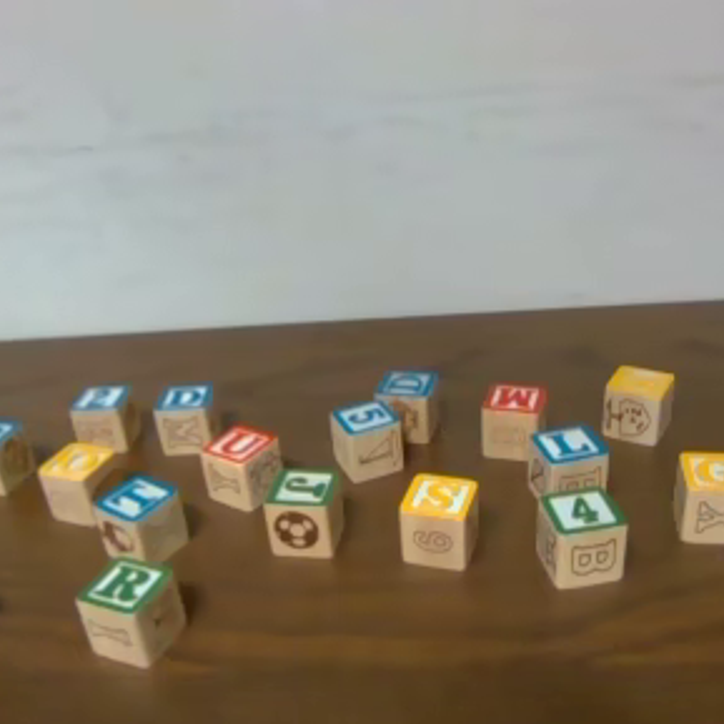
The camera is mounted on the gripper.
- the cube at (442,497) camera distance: 363 millimeters
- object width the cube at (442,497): 35 millimeters
